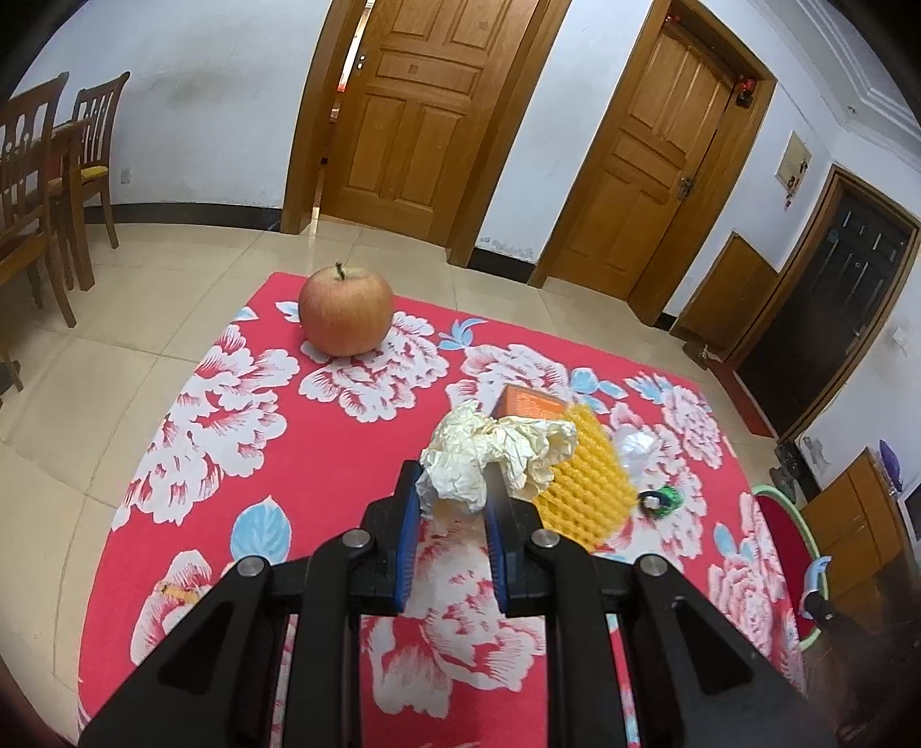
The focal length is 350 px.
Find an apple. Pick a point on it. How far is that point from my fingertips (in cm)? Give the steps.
Where the fingertips would meet: pixel (456, 473), depth ≈ 13.1 cm
Apple: pixel (346, 311), depth ≈ 21.8 cm
Ahead = object depth - fingertip depth = 21.8 - 13.1 = 8.7 cm
Right of the fingertips ≈ -7.1 cm
Down from the fingertips ≈ -8.0 cm
Straight-line distance = sqrt(ahead^2 + right^2 + down^2) = sqrt(8.7^2 + (-7.1)^2 + (-8.0)^2) = 13.8 cm
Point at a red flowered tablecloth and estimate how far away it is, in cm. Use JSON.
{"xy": [242, 415], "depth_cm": 19.0}
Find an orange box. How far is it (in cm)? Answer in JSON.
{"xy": [527, 403], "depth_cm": 21.0}
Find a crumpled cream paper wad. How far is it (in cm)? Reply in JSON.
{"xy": [490, 449], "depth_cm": 10.8}
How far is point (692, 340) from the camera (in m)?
2.172
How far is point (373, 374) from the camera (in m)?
0.252
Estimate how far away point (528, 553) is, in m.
0.074
